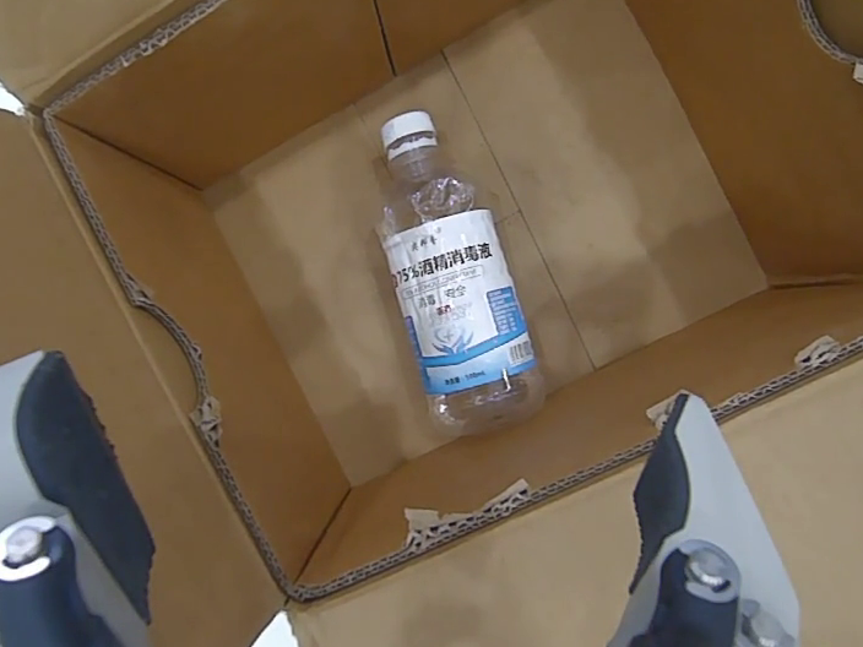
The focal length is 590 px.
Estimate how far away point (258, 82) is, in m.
0.29
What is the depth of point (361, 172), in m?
0.37
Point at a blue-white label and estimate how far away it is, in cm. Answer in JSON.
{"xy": [456, 295], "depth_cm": 30.9}
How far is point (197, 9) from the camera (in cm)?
22.7
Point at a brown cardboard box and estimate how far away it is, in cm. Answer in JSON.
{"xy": [772, 26], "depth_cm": 24.3}
